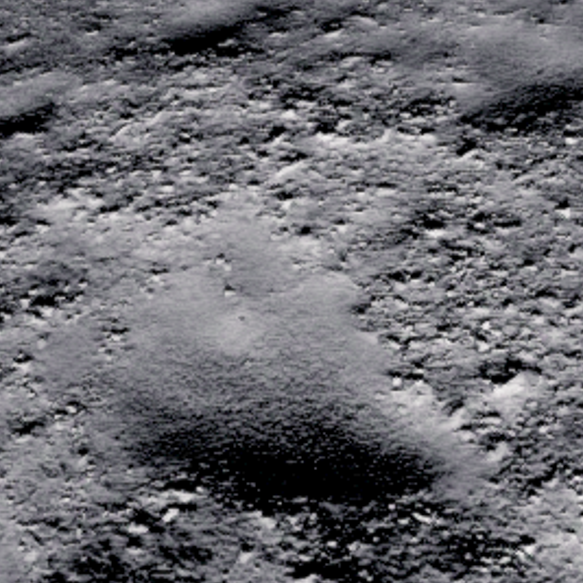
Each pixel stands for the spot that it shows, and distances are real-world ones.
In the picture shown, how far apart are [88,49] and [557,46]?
310cm

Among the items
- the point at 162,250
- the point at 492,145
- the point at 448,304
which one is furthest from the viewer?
the point at 492,145

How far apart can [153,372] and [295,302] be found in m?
0.74

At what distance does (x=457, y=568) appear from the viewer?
267 centimetres

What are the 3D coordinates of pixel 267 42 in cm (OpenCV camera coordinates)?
(-18, -170, 459)

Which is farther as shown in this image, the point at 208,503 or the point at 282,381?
the point at 282,381

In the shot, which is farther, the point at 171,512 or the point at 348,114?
the point at 348,114

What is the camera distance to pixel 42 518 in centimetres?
285

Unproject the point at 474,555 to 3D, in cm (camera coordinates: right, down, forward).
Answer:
(64, 93, 270)

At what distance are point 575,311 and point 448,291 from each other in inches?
21.1

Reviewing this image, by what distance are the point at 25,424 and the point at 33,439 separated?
9 centimetres

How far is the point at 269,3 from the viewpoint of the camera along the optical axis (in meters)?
4.94

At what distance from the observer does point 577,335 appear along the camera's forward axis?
317 cm

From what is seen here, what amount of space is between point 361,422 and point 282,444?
1.11 ft

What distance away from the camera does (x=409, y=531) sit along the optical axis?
2.75 metres

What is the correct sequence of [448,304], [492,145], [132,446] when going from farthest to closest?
[492,145] > [448,304] > [132,446]

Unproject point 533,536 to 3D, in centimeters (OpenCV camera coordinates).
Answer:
(86, 87, 272)

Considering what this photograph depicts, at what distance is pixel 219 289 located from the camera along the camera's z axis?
3.42 metres

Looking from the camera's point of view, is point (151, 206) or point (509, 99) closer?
point (151, 206)

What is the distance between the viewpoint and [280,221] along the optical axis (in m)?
3.64

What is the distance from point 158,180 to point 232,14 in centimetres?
175

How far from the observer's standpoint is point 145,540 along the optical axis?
2.78 m

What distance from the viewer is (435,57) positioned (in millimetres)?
4309
